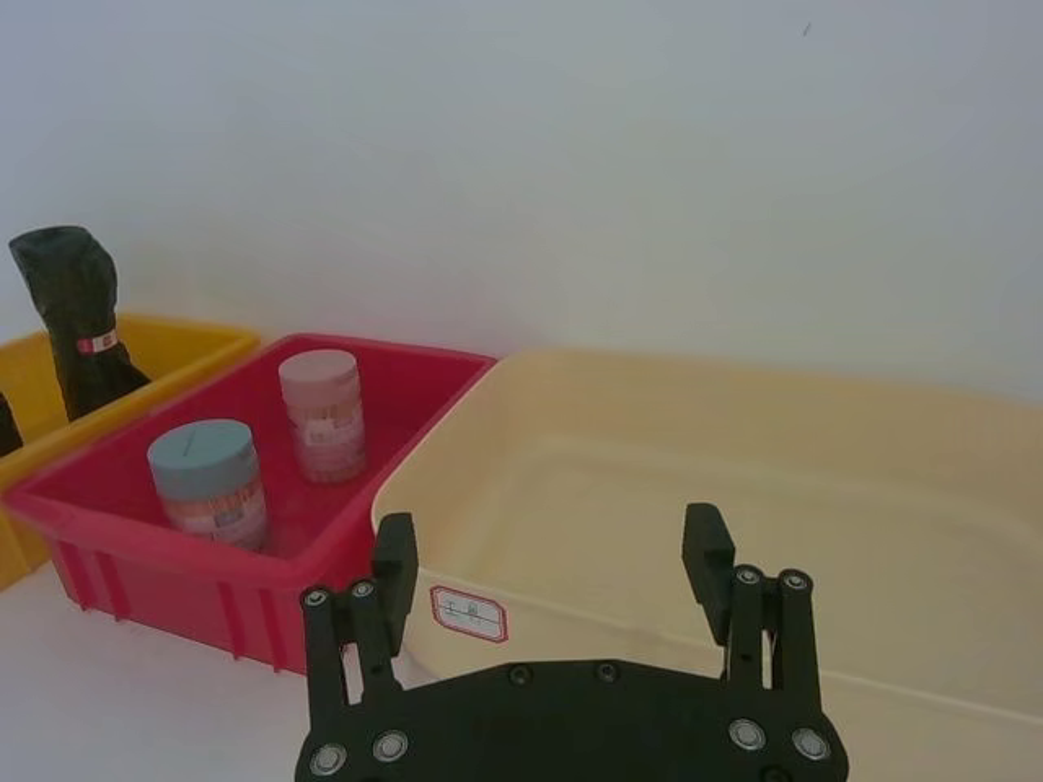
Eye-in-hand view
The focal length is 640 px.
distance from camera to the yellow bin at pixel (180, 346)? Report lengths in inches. 20.7 inches
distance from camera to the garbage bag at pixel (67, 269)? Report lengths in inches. 15.8 inches
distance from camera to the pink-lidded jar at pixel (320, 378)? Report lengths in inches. 15.8 inches
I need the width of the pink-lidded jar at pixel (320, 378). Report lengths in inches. 1.7 inches
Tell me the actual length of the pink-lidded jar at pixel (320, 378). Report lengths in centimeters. 8.9 centimeters
